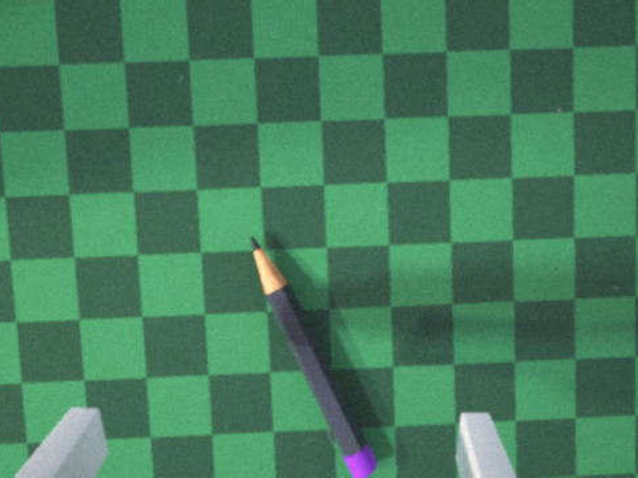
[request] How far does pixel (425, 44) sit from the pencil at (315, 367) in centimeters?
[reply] 12.6 centimetres
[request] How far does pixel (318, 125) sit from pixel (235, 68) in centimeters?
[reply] 3.7 centimetres
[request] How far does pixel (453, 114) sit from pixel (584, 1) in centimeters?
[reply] 6.3 centimetres
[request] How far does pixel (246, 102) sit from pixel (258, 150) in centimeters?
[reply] 1.8 centimetres
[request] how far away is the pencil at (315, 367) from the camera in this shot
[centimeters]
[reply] 19.2 centimetres
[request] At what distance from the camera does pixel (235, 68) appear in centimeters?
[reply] 19.5 centimetres
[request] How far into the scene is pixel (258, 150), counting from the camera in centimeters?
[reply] 19.7 centimetres
